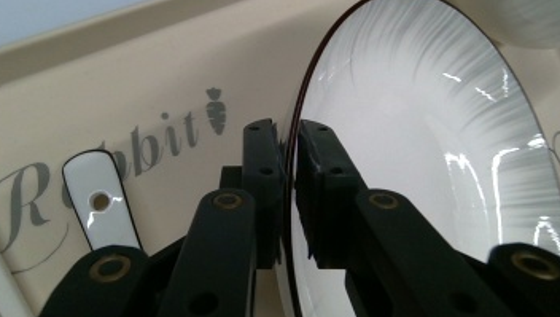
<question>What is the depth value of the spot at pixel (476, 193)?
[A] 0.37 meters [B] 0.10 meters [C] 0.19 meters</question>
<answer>C</answer>
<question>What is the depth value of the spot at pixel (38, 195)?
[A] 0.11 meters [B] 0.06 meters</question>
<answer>A</answer>
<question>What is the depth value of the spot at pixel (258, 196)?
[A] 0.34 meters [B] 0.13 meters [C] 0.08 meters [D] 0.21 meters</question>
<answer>C</answer>
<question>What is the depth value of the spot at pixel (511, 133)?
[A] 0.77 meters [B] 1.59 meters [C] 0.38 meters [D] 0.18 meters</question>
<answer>D</answer>
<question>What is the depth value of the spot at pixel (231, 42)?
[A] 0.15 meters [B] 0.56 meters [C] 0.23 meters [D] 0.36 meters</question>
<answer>A</answer>
